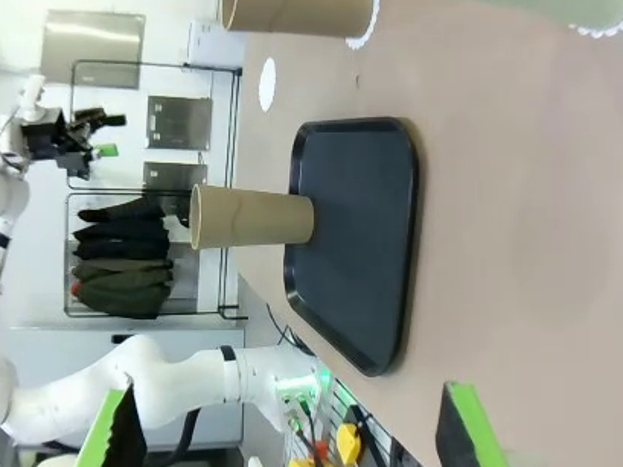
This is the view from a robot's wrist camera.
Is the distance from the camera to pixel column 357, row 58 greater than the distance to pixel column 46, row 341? no
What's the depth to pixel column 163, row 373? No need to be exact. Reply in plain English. Around 94 centimetres.
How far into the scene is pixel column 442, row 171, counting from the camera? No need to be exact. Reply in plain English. Looks like 47 centimetres.
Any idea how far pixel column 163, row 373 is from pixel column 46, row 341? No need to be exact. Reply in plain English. Roughly 352 centimetres in a straight line.
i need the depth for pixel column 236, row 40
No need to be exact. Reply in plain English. Pixel column 236, row 40 sits about 421 centimetres away.
